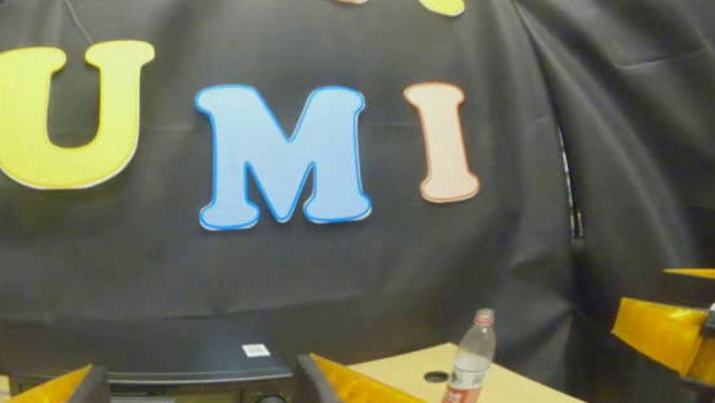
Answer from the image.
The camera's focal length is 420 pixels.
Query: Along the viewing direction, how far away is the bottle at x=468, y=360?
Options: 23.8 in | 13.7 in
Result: 23.8 in
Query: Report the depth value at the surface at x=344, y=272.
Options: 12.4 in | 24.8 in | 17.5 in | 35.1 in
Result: 35.1 in
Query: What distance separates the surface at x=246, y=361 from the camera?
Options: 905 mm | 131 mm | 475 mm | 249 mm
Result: 475 mm
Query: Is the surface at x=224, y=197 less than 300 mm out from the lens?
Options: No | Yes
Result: No
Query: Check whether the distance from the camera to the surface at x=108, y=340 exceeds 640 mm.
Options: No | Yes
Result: No
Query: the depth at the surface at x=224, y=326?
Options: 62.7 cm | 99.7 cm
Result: 62.7 cm
